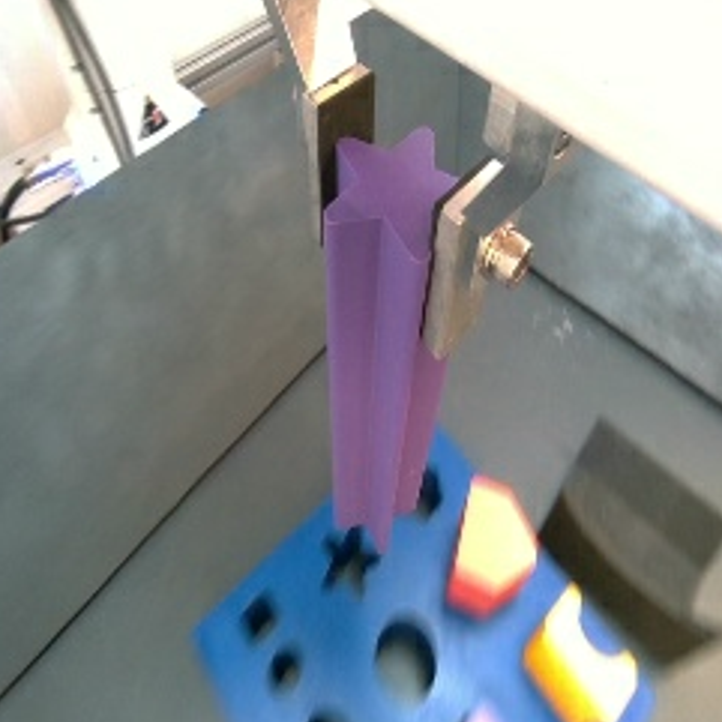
- distance camera the spot at [187, 498]
Answer in a sentence.
- From the viewpoint of this photo, the spot at [187, 498] is 16.8 in away.
- As seen in the photo, which lies farther from the camera: the board at [289, 624] or the spot at [402, 226]? Answer in a sentence.
- Of the board at [289, 624] and the spot at [402, 226], the one with the larger depth is the board at [289, 624].
- camera to the spot at [277, 609] longer than camera to the spot at [534, 396]?
- Nope.
- Which is the more distant of the spot at [70, 387] and the spot at [492, 522]? Answer in a sentence.
- Measured from the camera, the farther of the spot at [70, 387] and the spot at [492, 522] is the spot at [70, 387].
- The board at [289, 624] is how far from the spot at [70, 387]? Answer in a sentence.
- The Euclidean distance from the spot at [70, 387] to the board at [289, 624] measures 8.8 in.
- How far away from the viewer does the spot at [112, 387] sit? Answer in a sentence.
- The spot at [112, 387] appears at a camera distance of 15.2 in.
- distance the spot at [187, 498] and the spot at [277, 609]
Reply in plain English.
- Straight-line distance, the spot at [187, 498] to the spot at [277, 609]: 5.6 in.
